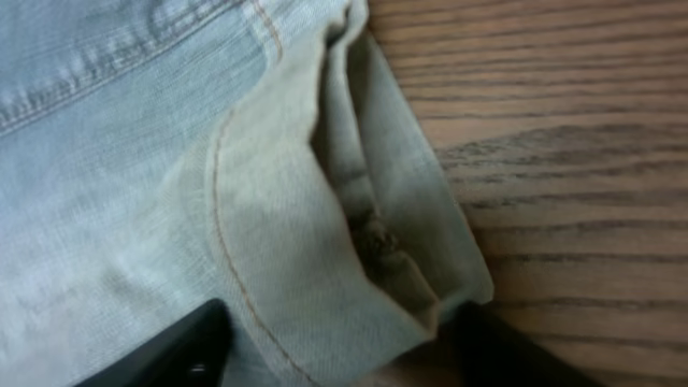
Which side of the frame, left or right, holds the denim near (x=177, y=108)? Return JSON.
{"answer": "left"}
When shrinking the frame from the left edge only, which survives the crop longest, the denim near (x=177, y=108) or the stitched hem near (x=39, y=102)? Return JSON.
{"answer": "the denim"}
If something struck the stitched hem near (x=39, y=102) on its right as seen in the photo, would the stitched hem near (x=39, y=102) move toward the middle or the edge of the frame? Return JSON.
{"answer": "the edge"}
